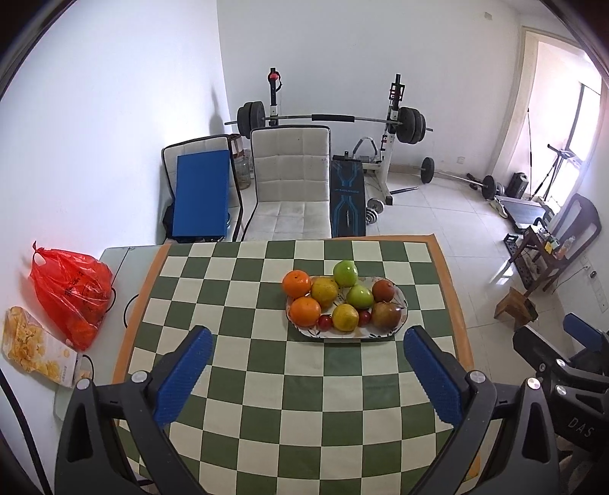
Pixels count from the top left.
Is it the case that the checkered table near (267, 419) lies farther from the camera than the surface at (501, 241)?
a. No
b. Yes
a
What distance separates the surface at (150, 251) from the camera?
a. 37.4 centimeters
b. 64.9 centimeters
b
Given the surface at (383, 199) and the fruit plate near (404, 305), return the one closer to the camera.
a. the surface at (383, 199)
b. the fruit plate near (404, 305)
b
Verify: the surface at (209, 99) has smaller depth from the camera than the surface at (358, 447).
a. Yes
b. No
b
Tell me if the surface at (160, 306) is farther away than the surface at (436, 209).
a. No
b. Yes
a
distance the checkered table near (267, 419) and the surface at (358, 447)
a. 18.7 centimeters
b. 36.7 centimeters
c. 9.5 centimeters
a
